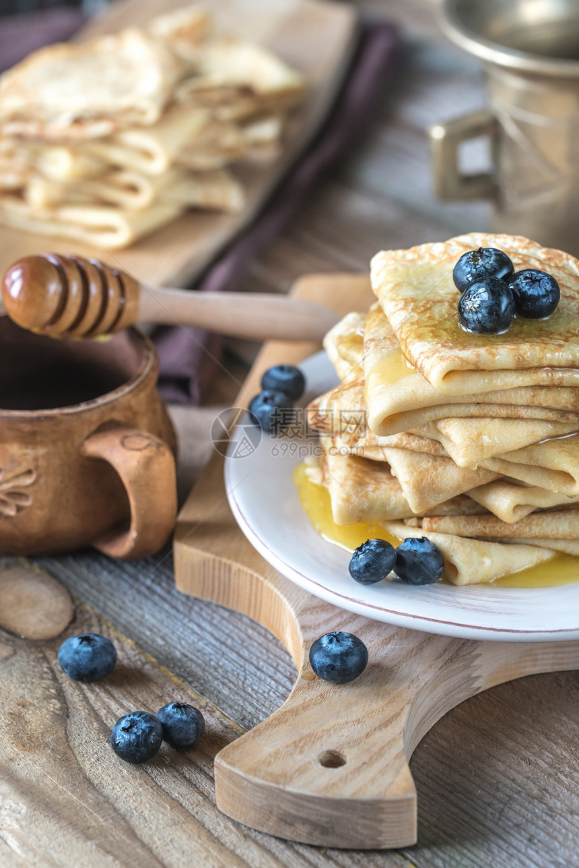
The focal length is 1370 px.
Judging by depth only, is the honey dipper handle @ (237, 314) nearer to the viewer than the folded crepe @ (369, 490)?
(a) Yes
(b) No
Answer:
b
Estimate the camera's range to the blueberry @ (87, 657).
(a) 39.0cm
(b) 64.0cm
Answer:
a
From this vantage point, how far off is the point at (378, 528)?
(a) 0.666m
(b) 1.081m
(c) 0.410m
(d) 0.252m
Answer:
c
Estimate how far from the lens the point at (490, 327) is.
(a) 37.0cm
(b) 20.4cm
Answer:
a
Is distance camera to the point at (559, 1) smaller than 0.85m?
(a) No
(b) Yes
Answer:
b
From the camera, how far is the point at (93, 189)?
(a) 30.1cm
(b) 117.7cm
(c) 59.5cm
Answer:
c
